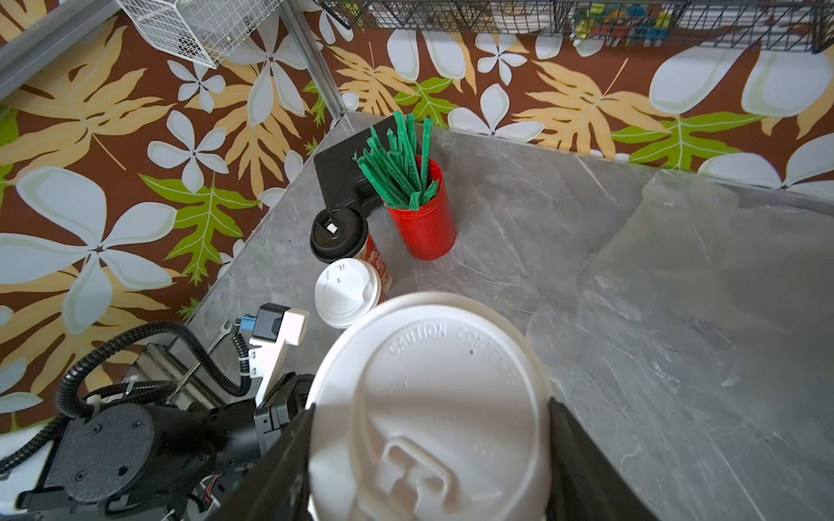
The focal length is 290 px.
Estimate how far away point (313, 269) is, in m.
0.625
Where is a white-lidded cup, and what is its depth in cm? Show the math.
Location: (349, 285)
Endpoints: (317, 311), (375, 269)
Size in pixels = √((375 − 317)² + (311 − 269)²) = 72 px
Actual size ≈ 8.7 cm
Depth = focal length × actual size / size in pixels = 290 × 8.7 / 72 = 35.0 cm
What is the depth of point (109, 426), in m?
0.215
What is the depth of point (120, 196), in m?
0.524
